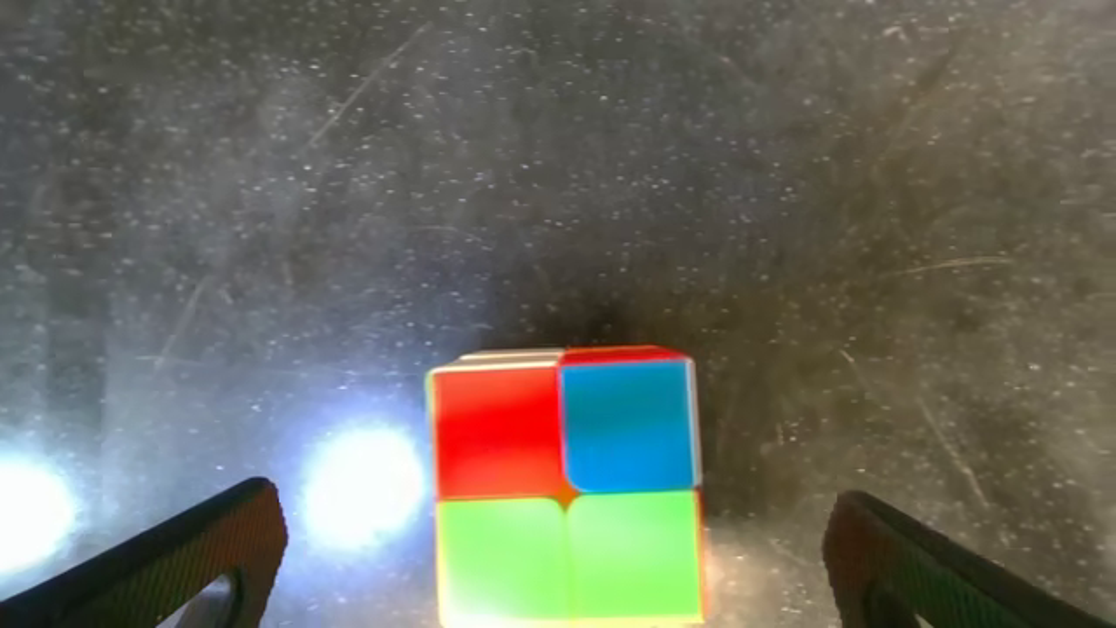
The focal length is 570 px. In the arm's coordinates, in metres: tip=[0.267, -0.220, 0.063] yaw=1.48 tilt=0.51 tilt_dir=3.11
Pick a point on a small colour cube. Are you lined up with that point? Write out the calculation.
Small colour cube: pixel (567, 484)
Spot straight below the gripper: (558, 485)
Offset right in the image ≈ 0.001 m
Offset up in the image ≈ 0.000 m
Image right, in the arm's axes = (cos(yaw), sin(yaw)) = (cos(1.48), sin(1.48)) = (0.091, 0.996)
Image up, in the arm's axes = (-sin(yaw), cos(yaw)) = (-0.996, 0.091)
Move = offset right * image right + offset up * image up = 0.001 * (0.091, 0.996) + 0.000 * (-0.996, 0.091) = (0.000, 0.001) m
Goal = tip + move = (0.267, -0.220) + (0.000, 0.001) = (0.267, -0.219) m
Distance to move = sqrt(0.000^2 + 0.001^2) = 0.001 m
Lined up (within 0.02 m)? 0.001 < 0.02, so yes
